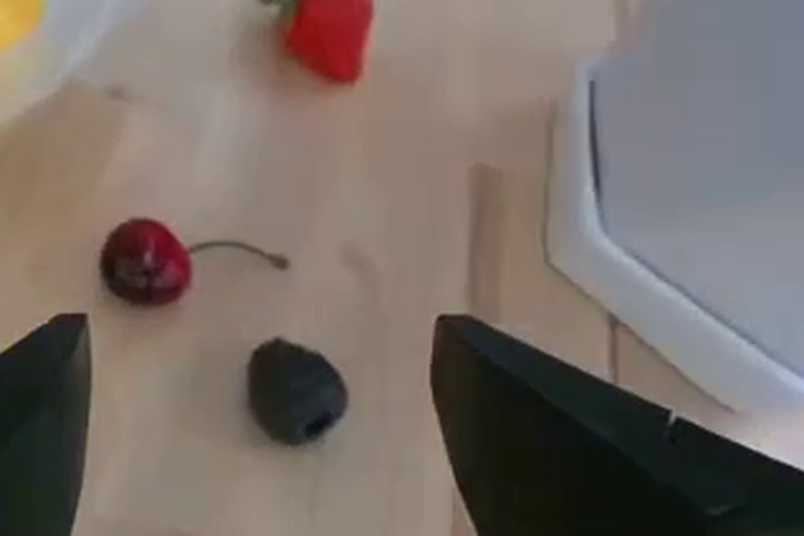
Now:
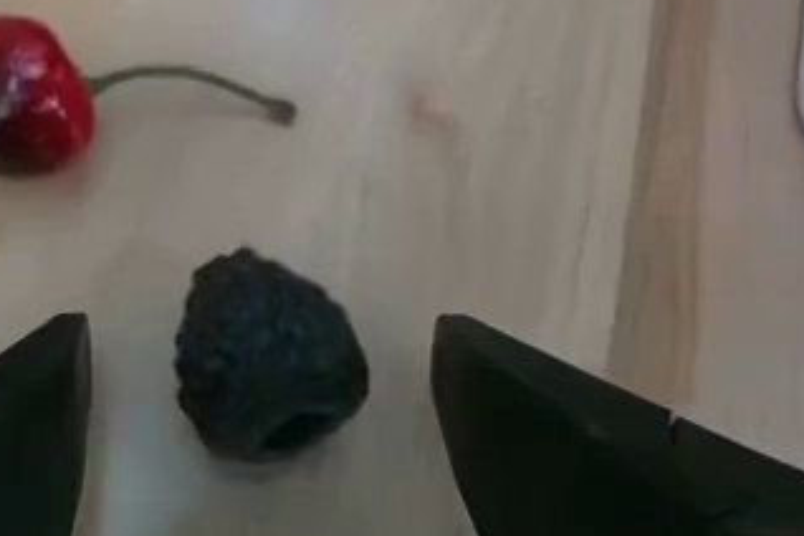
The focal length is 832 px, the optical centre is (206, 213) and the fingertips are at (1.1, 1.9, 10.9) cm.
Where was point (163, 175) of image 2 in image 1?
[221, 301]
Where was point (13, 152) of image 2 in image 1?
[150, 293]
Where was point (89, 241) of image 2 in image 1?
[180, 341]
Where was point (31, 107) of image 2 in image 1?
[161, 266]
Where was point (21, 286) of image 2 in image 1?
[152, 366]
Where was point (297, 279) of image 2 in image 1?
[310, 351]
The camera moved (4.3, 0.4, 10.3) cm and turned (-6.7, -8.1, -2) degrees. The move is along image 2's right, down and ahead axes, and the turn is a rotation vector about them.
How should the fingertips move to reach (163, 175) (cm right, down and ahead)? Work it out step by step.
Same point in image 1: (221, 301)
Lens distortion: small
With the camera's turn undone = (221, 301) rotated by (6.7, 8.1, 2) degrees = (338, 206)
Parallax in x = 338 − 163 = 175 px
Pixels from centre = 338 − 206 = 132 px
Depth = (focal length × move right − pixels from centre × move ahead) ÷ parallax = (832 × 4.3 − 132 × 10.3) ÷ 175 = (3577.6 − 1359.6) ÷ 175 = 2218 ÷ 175 = 12.7 cm
Right of the camera = (x − centre x) × depth ÷ focal length = (163 − 206) × 12.7 ÷ 832 = -0.7 cm
Down from the camera = (y − centre y) × depth ÷ focal length = (175 − 213) × 12.7 ÷ 832 = -0.6 cm
Offset = (right, down, depth) − fingertips = (-0.7, -0.6, 12.7) − (1.1, 1.9, 10.9) = (-1.8, -2.5, 1.8) cm
Is that point where the fingertips would close? no
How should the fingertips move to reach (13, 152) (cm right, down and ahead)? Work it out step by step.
Same point in image 1: (150, 293)
Lens distortion: small
With the camera's turn undone = (150, 293) rotated by (6.7, 8.1, 2) degrees = (267, 195)
Parallax in x = 267 − 13 = 254 px
Pixels from centre = 267 − 206 = 61 px
Depth = (focal length × move right − pixels from centre × move ahead) ÷ parallax = (832 × 4.3 − 61 × 10.3) ÷ 254 = (3577.6 − 628.3) ÷ 254 = 2949.3 ÷ 254 = 11.6 cm
Right of the camera = (x − centre x) × depth ÷ focal length = (13 − 206) × 11.6 ÷ 832 = -2.7 cm
Down from the camera = (y − centre y) × depth ÷ focal length = (152 − 213) × 11.6 ÷ 832 = -0.9 cm
Offset = (right, down, depth) − fingertips = (-2.7, -0.9, 11.6) − (1.1, 1.9, 10.9) = (-3.8, -2.8, 0.7) cm
Is that point where the fingertips would close? no
